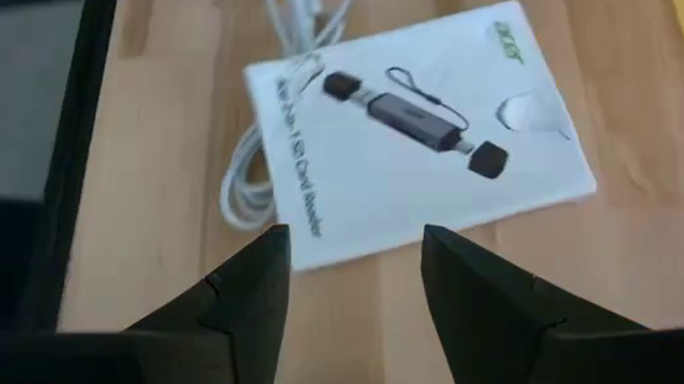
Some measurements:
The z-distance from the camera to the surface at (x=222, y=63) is 8.1 in.
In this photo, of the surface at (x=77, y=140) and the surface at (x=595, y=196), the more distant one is the surface at (x=77, y=140).
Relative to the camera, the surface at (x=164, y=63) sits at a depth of 8.3 in.
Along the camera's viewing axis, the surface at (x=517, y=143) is 6.4 in out.
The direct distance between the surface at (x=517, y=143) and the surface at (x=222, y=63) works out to 5.5 in.
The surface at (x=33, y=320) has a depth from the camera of 7.0 in.
